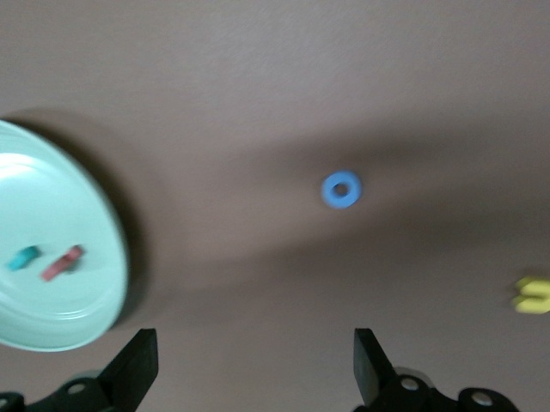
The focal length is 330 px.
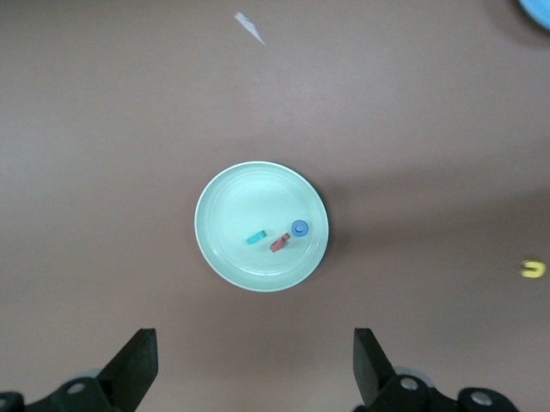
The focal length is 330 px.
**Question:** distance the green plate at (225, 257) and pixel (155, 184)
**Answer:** ~16 centimeters

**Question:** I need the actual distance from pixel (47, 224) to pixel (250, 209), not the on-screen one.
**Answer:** 35 centimeters

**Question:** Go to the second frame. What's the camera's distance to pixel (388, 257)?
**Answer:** About 50 centimeters from the camera.

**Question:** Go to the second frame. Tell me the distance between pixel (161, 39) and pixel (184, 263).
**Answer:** I get 34 centimeters.

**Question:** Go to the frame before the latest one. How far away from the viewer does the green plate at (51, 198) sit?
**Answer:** Depth: 26 centimeters.

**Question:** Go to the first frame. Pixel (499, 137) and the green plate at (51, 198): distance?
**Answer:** About 32 centimeters, straight-line.

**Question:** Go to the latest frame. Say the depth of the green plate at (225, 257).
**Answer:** About 51 centimeters.

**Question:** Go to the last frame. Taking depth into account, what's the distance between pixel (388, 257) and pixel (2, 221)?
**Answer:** About 64 centimeters, straight-line.

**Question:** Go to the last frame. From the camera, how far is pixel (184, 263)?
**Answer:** The depth is 54 centimeters.

